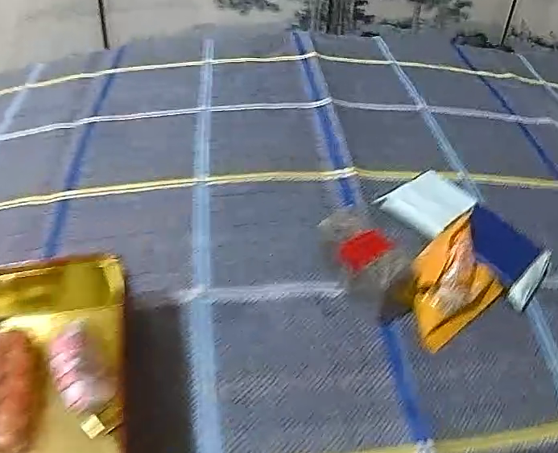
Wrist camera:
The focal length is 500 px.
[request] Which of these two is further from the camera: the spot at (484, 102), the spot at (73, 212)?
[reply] spot at (484, 102)
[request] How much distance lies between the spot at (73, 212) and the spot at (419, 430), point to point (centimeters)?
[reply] 27.6
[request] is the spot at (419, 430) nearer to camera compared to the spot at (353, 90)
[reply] Yes
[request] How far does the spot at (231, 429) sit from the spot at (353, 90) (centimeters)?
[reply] 35.9
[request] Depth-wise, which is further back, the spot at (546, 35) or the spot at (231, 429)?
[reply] spot at (546, 35)
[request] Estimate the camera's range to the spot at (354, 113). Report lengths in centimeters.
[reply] 44.7
